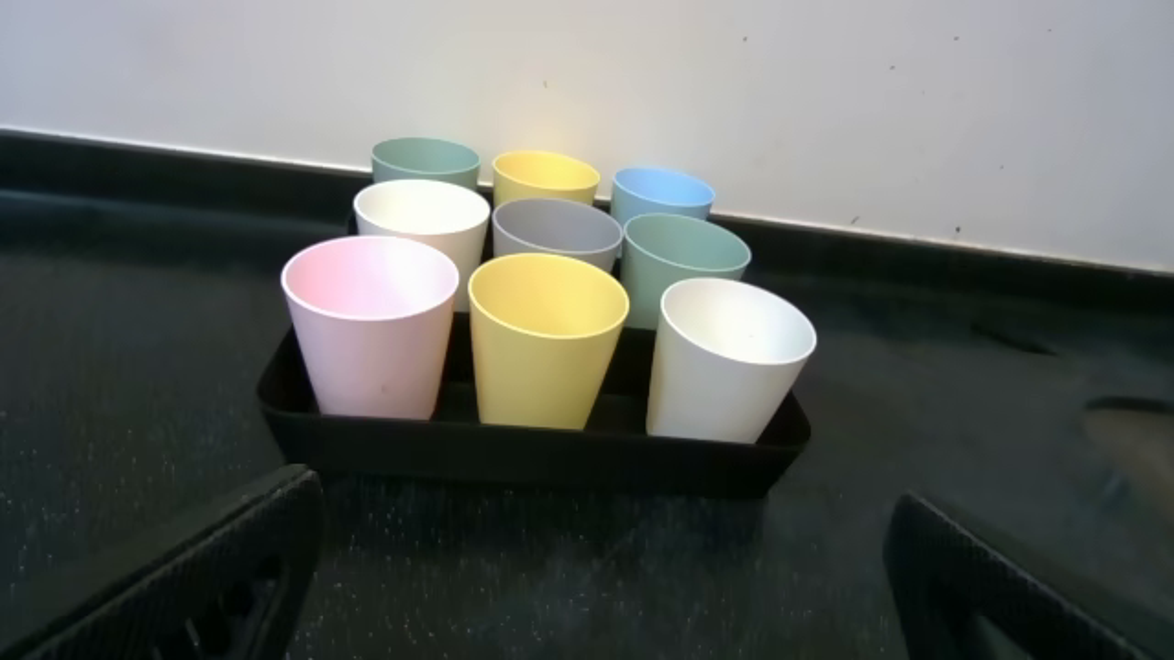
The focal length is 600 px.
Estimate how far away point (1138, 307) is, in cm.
56.8
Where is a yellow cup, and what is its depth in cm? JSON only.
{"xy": [547, 303], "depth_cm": 30.3}
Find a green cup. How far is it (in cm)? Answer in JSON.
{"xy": [707, 244], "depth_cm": 37.5}
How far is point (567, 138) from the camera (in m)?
0.465
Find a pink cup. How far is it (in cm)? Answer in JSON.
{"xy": [369, 285], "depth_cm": 29.3}
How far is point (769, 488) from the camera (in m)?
0.297
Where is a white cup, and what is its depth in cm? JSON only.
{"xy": [736, 336], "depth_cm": 30.4}
